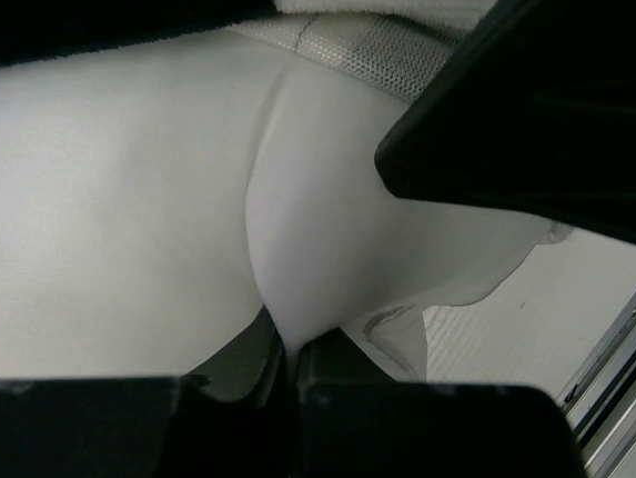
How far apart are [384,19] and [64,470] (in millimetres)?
101

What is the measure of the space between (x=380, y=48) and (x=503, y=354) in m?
0.248

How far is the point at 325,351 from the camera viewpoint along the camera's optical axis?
0.089 m

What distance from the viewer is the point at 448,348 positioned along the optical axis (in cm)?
28.7

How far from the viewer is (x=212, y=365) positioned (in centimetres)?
8.2

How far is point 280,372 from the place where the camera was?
8.1cm

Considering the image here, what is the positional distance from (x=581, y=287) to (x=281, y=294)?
0.253 meters

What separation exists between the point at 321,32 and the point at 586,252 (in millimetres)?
259

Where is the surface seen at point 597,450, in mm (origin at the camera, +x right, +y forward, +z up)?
(189, 290, -143)

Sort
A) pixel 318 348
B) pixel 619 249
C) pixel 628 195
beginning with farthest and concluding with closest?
pixel 619 249
pixel 318 348
pixel 628 195

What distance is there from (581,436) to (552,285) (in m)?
0.111

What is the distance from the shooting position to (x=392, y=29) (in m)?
0.099

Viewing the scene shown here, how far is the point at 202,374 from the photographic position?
0.078 meters

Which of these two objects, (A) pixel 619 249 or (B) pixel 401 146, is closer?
(B) pixel 401 146

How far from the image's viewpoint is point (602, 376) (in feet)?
0.959

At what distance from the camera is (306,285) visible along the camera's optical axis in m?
0.108

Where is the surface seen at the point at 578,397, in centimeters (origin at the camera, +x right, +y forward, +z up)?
(17.9, 29.5, -10.9)

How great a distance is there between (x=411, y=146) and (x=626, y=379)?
316mm

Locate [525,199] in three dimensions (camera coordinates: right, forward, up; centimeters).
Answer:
(3.5, 7.4, 0.7)

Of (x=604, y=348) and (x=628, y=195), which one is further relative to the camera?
(x=604, y=348)

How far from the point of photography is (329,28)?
100mm

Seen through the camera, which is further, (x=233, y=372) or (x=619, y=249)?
(x=619, y=249)

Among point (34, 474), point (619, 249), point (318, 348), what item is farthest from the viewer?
point (619, 249)
